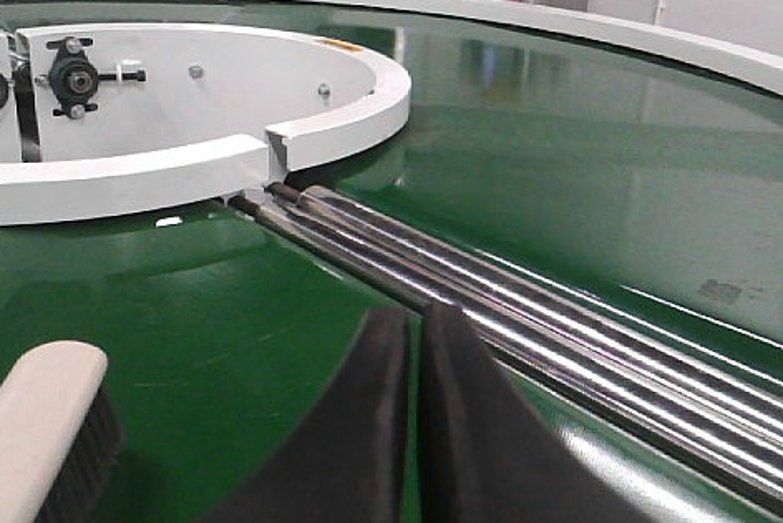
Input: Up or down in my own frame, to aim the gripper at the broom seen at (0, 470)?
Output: down
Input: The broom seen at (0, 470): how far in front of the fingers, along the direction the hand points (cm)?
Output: 12.1 cm
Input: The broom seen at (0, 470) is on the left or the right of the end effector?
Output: left
